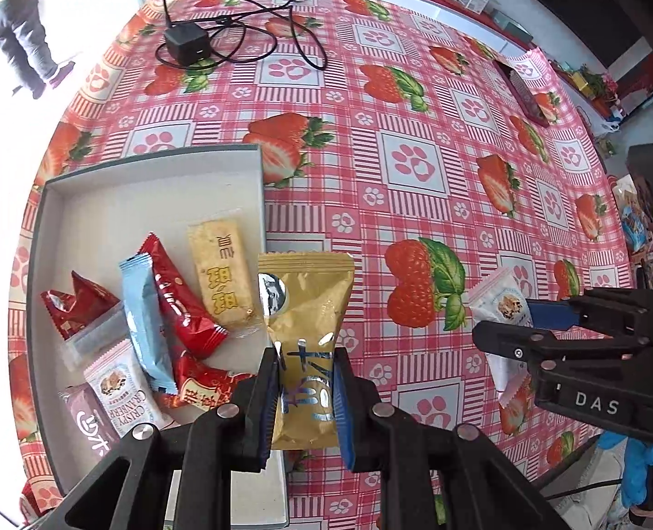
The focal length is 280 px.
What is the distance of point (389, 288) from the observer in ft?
0.707

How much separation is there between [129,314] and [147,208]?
89 millimetres

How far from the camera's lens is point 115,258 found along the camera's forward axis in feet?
0.570

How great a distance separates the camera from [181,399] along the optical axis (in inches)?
5.70

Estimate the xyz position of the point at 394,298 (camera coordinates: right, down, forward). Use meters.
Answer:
(0.053, 0.025, 0.215)

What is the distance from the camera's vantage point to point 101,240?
0.174 meters

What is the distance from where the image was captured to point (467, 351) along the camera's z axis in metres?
0.218

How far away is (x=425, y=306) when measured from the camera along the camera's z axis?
0.717 feet

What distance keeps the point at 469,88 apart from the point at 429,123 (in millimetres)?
142

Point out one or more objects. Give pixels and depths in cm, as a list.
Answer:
- tray [80, 202]: 17.5 cm
- gold packet [306, 321]: 10.4 cm

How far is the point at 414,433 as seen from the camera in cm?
6.4

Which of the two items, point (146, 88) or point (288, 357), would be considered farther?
point (146, 88)

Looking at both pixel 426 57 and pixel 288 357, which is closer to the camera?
pixel 288 357

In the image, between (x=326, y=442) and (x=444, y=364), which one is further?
(x=444, y=364)

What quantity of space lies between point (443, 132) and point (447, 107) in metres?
0.052

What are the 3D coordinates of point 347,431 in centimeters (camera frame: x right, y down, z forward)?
(0.7, 4.7, 7.0)

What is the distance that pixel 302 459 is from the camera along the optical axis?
0.171 m

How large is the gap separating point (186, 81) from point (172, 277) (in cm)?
22.3
